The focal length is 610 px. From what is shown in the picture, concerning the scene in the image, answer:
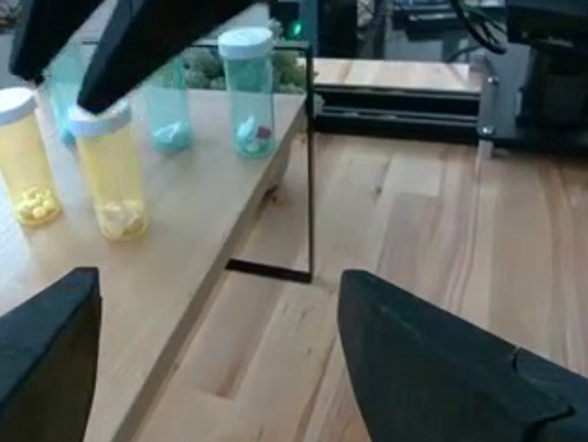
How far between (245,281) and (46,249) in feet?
0.70

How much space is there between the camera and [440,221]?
1.684ft

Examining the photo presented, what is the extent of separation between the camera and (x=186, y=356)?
0.40 metres

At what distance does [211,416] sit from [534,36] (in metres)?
0.41

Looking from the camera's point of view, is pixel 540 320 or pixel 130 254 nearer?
pixel 130 254

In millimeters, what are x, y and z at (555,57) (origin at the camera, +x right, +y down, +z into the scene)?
(213, -137, 550)

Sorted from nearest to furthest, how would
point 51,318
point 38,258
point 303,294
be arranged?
point 51,318 → point 38,258 → point 303,294

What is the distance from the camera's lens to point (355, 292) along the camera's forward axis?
10.3cm

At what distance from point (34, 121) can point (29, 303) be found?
0.653 feet

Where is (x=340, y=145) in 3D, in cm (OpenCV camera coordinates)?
(4.3, -7.4, 61.4)

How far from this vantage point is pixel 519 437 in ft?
0.22

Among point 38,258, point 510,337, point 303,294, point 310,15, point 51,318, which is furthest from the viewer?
point 310,15

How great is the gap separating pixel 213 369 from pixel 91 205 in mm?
155

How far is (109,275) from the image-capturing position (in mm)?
246

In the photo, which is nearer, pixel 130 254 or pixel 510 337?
pixel 130 254

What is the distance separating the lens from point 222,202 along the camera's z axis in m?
0.28

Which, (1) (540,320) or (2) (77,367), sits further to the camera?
(1) (540,320)

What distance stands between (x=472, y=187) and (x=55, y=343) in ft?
1.67

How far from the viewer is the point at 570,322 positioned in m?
0.42

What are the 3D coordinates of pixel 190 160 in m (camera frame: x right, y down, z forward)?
(-0.055, -0.032, 0.317)

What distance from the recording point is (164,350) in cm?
21.5

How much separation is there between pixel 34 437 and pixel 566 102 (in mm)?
575

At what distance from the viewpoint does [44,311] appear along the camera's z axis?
0.08 metres
